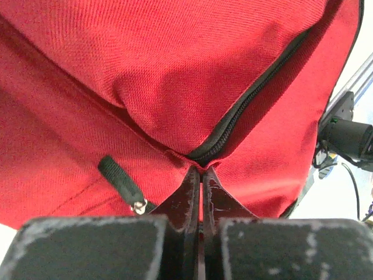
What's the distance from my viewpoint to the black zipper @ (225,129)? Answer in a sentence.
The black zipper @ (225,129) has a depth from the camera of 0.146 m.
What distance is there between the surface at (39,11) and the black zipper @ (225,129)? Answer in a sentence.
The black zipper @ (225,129) lies at a distance from the surface at (39,11) of about 0.100 m.
If you measured straight from the surface at (140,111) to the surface at (58,178) with a ruler, what would you get? Answer in a sentence.
Measured in 3D, the distance from the surface at (140,111) to the surface at (58,178) is 0.056 m.
Determine the distance from the surface at (116,102) to the surface at (123,56). Answer in a sentence.
The Euclidean distance from the surface at (116,102) to the surface at (123,56) measures 0.022 m.
From this vantage point, how far off is the surface at (140,111)? Answer in a sentence.
In camera coordinates, the surface at (140,111) has a depth of 0.123 m.
whats closer to the camera the surface at (116,102) or the surface at (39,11)
Answer in a sentence.
For the surface at (116,102) versus the surface at (39,11), closer to the camera is the surface at (39,11).
